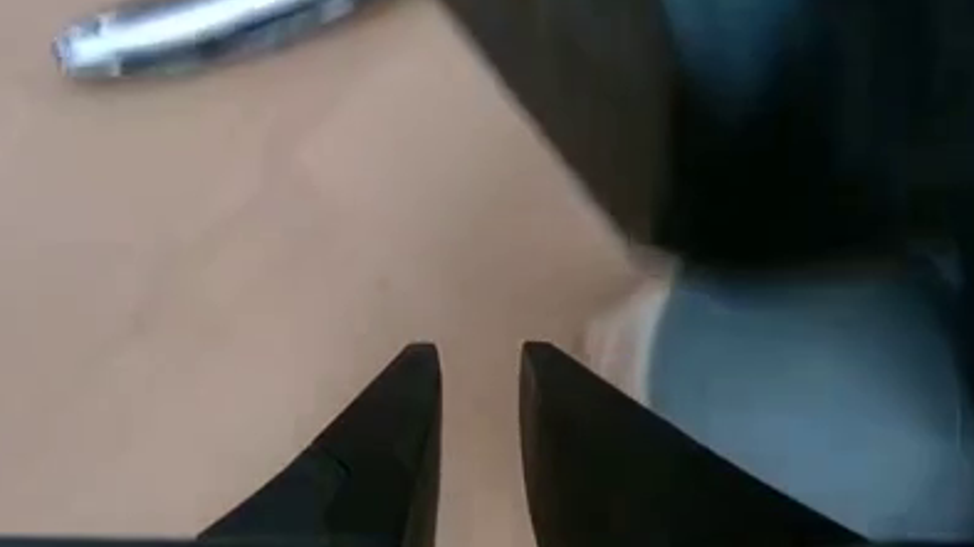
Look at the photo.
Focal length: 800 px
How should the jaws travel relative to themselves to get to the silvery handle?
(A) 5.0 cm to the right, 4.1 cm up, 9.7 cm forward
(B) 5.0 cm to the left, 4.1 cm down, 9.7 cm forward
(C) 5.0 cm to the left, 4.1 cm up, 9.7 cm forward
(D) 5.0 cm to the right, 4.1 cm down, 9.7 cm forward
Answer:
(C) 5.0 cm to the left, 4.1 cm up, 9.7 cm forward
